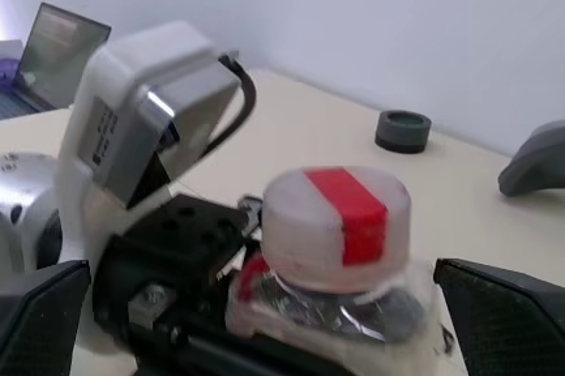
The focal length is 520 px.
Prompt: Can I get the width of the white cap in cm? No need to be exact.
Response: 3

